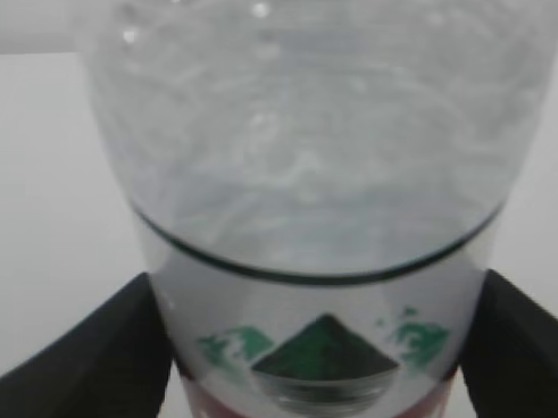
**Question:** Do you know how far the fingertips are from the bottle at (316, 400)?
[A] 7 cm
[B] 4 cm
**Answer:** B

